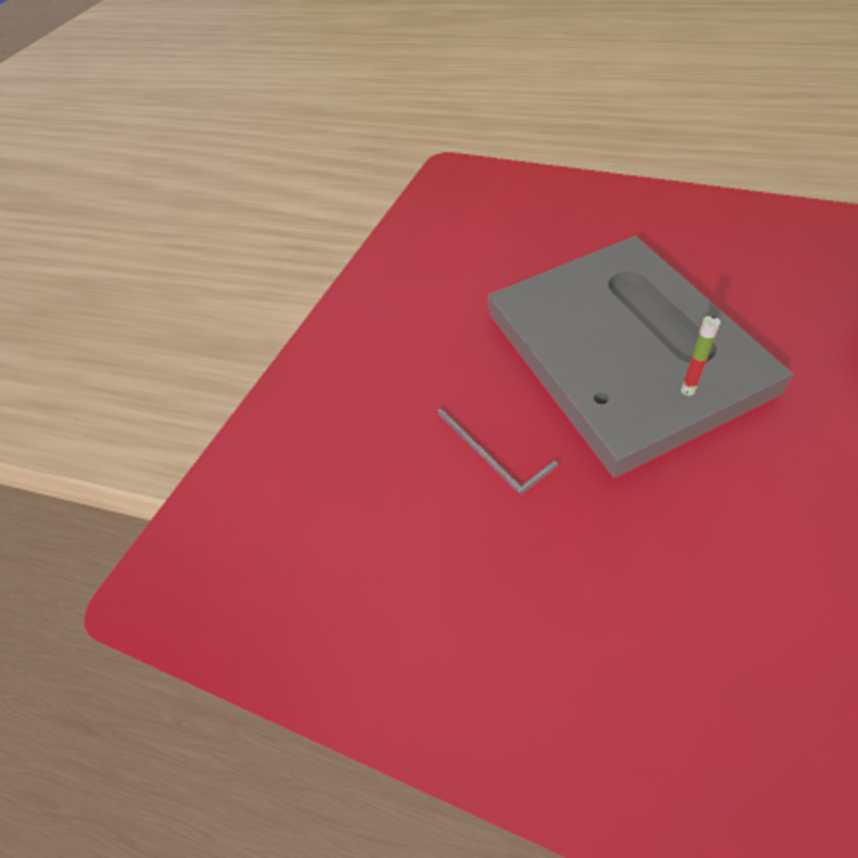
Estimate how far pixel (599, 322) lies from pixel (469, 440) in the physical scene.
about 4 in
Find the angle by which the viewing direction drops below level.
about 53°
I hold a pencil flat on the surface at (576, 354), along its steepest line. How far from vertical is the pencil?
about 90°
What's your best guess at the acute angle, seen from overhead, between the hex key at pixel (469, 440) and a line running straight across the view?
about 54°
